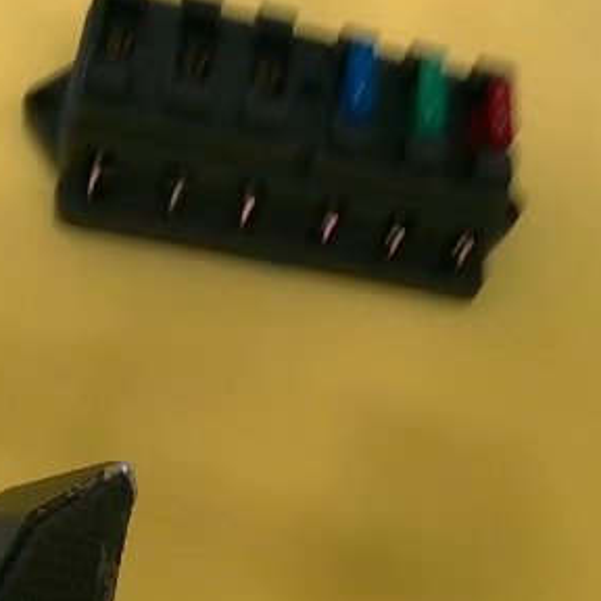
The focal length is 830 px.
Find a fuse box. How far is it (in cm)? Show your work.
Location: (286, 138)
Endpoints: (40, 86), (516, 194)
Size in the image = √((516 − 40)² + (194 − 86)²) = 488 px
Real size ≈ 9.7 cm
Distance = focal length × real size / size in the image = 830 × 9.7 / 488 = 16.5 cm
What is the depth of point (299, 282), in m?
0.18
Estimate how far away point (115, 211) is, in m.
0.16
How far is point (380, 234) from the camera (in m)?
0.17
